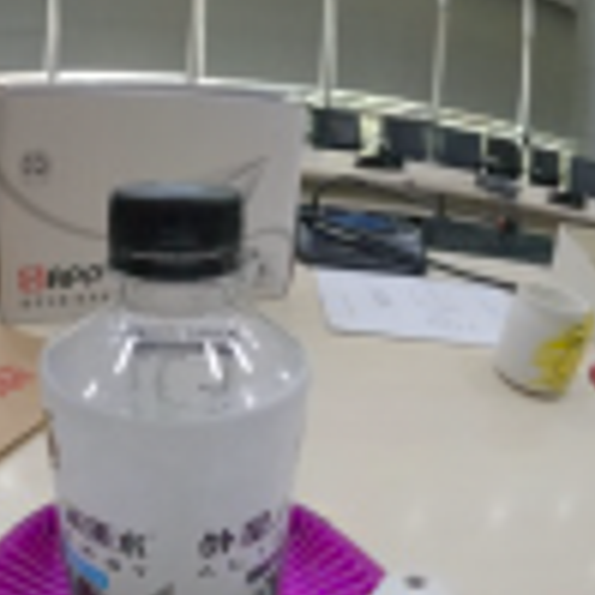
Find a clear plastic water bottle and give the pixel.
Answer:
(171, 441)

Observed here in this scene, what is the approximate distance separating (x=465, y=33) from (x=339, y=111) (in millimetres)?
1969

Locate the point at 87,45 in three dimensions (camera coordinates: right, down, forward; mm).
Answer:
(-1909, -2467, 4350)

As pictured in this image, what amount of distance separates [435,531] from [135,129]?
0.399 meters

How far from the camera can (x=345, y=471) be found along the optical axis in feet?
1.088

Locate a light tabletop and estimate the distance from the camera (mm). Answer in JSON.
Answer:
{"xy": [465, 441], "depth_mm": 382}

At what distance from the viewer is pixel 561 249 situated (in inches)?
26.76

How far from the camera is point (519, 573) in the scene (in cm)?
25.5

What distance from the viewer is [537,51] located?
5.529 m

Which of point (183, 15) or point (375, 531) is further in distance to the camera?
point (183, 15)

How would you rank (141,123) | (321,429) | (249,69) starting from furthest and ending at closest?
(249,69) → (141,123) → (321,429)

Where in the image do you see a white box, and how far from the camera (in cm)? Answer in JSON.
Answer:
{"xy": [69, 177], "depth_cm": 42.2}

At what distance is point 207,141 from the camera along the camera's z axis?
478 mm

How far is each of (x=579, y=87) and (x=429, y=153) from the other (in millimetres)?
1883

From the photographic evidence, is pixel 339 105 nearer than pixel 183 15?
No

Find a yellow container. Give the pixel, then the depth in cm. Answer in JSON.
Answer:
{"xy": [561, 339], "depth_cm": 43.4}

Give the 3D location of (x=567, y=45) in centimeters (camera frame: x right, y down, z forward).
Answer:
(378.8, -320.0, 559.3)

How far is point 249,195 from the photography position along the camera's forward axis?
526 millimetres

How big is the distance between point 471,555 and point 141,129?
1.391ft

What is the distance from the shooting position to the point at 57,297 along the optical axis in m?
0.458

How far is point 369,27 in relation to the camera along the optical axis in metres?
5.010
